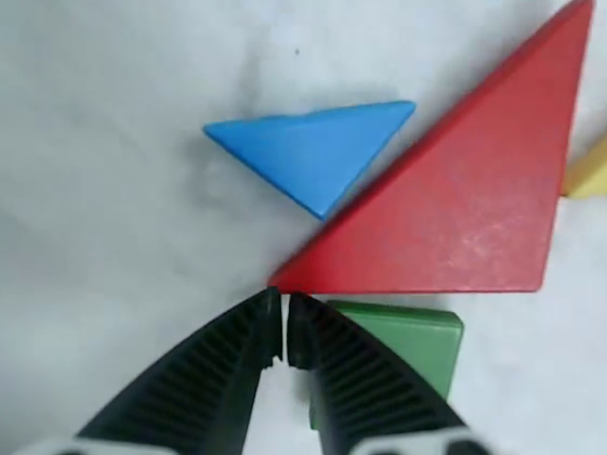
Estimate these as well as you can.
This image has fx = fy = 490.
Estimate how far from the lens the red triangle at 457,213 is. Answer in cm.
Approximately 11.8 cm.

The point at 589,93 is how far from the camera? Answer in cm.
12.0 cm from the camera.

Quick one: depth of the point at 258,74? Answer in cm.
Around 11.4 cm.

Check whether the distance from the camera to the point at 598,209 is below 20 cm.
Yes.

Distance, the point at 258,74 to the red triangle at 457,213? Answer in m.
roughly 0.058 m

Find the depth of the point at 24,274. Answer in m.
Its depth is about 0.124 m.

